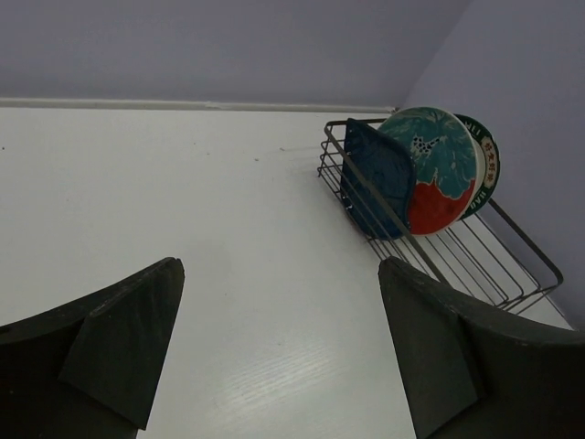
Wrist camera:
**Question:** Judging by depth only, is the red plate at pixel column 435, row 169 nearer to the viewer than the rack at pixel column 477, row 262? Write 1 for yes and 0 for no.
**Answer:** 1

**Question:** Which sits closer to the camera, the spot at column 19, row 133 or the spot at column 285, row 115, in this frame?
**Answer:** the spot at column 19, row 133

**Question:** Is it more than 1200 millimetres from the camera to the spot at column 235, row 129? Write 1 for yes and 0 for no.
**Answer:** 0

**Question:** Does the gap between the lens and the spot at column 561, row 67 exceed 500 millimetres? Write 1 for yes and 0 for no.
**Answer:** 1

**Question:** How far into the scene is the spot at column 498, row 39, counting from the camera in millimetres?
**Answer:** 765 millimetres

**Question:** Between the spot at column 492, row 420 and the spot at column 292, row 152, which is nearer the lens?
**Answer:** the spot at column 492, row 420

